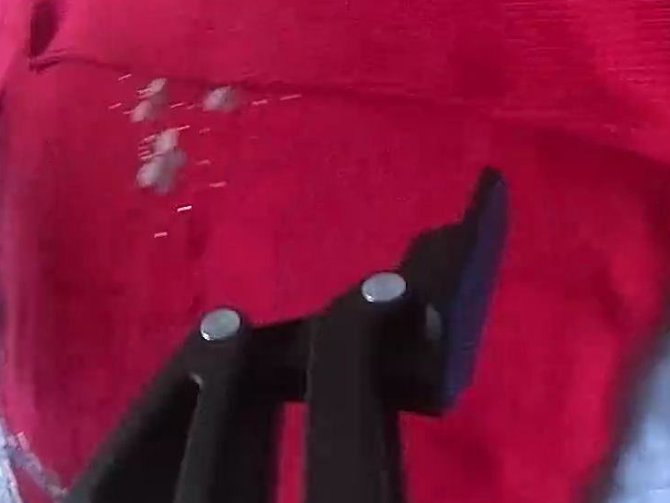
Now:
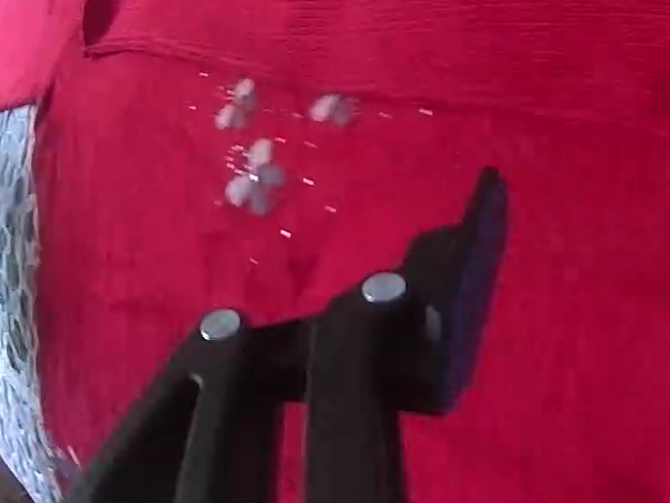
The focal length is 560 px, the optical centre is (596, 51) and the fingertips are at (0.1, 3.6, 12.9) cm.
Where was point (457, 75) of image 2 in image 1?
[322, 64]
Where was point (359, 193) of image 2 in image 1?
[243, 172]
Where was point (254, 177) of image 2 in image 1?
[161, 163]
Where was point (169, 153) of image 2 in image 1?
[99, 149]
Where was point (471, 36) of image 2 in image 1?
[335, 31]
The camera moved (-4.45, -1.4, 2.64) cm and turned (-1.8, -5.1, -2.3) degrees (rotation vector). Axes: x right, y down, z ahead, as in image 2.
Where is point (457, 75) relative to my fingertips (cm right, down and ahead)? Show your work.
In image 1: (322, 64)
Lens distortion: too large to triangulate
Depth ≈ 19.0 cm
Right of the camera = (x − centre x) × depth / focal length = (457 − 596) × 19.0 / 560 = -4.7 cm
Down from the camera = (y − centre y) × depth / focal length = (75 − 51) × 19.0 / 560 = 0.8 cm
From the fingertips = (right, down, depth) − fingertips = (-4.7, 0.8, 19.0) − (0.1, 3.6, 12.9) = (-4.8, -2.8, 6.1) cm
If I closed now, would that point be between the fingertips? no
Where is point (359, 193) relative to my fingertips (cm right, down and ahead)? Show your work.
In image 1: (243, 172)
Lens distortion: too large to triangulate
Depth ≈ 18.4 cm
Right of the camera ≈ -8.5 cm
Down from the camera ≈ 5.1 cm
From the fingertips = (right, down, depth) − fingertips = (-8.5, 5.1, 18.4) − (0.1, 3.6, 12.9) = (-8.6, 1.5, 5.5) cm
If I closed now, would that point be between the fingertips? no
